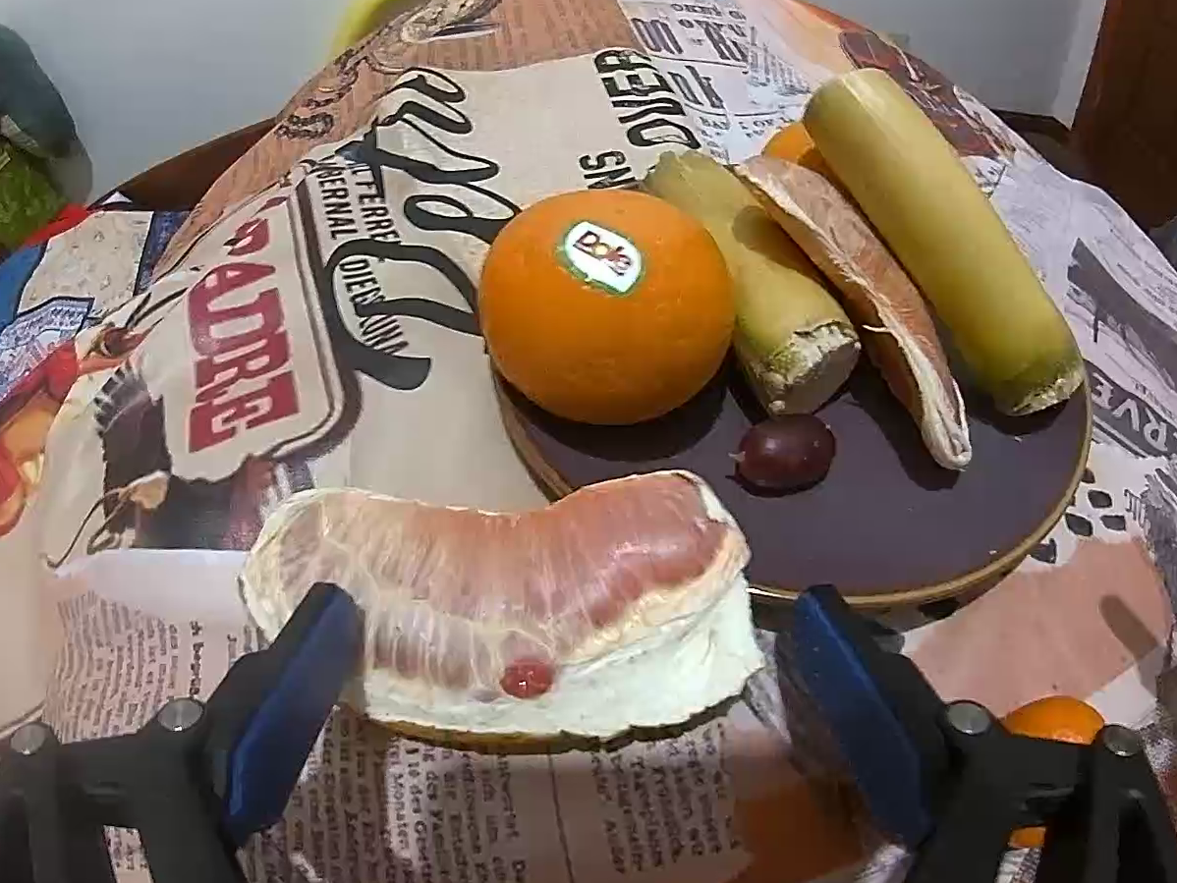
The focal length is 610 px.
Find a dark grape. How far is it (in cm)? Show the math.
Pixel: (785, 449)
Edges: (785, 415), (785, 494)
Span in pixels = 494 - 415 = 79 px
Actual span ≈ 2.0 cm
Depth = focal length · actual span / span in pixels = 610 · 2.0 / 79 = 15.4 cm
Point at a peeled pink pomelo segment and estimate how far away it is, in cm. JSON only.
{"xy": [505, 611], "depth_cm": 11.3}
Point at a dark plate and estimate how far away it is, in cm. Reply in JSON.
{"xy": [918, 523], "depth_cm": 13.5}
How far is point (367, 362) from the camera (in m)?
0.184
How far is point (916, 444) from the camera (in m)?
0.155
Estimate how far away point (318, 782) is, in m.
0.110
